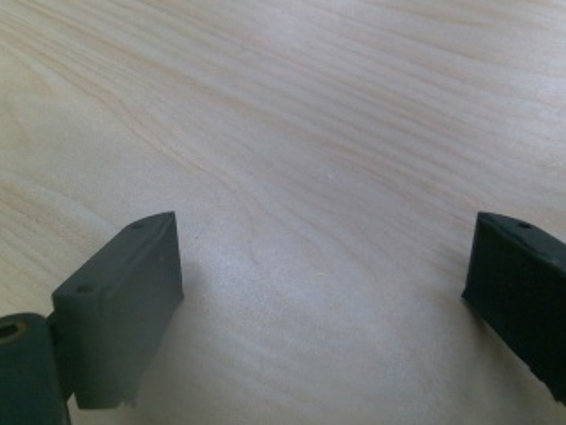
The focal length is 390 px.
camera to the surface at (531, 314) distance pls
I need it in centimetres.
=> 7.0 centimetres
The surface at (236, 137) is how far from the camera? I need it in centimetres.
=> 12.8 centimetres
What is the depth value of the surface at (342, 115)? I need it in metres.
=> 0.132 metres
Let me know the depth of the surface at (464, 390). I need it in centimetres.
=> 9.0 centimetres
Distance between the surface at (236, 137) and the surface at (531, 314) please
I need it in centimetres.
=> 9.6 centimetres
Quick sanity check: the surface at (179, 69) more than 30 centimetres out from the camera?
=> no
